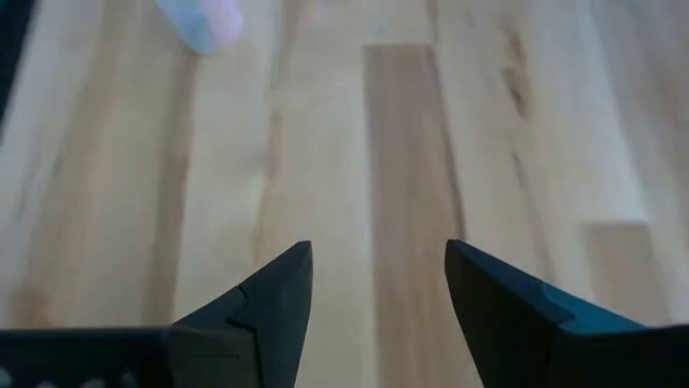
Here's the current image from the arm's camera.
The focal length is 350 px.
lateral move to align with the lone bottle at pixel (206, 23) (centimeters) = 8 left
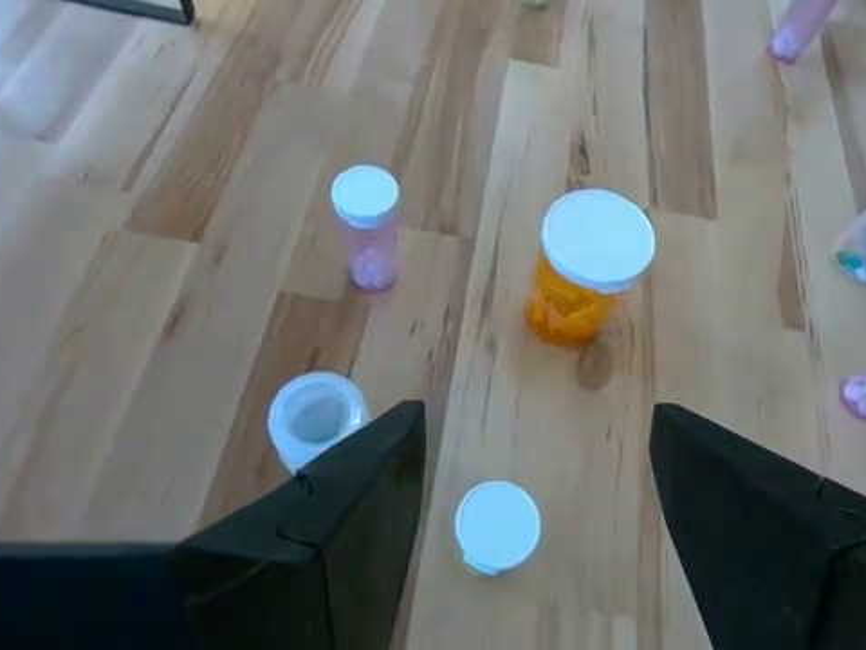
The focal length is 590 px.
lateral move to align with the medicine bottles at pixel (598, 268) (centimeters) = 3 right
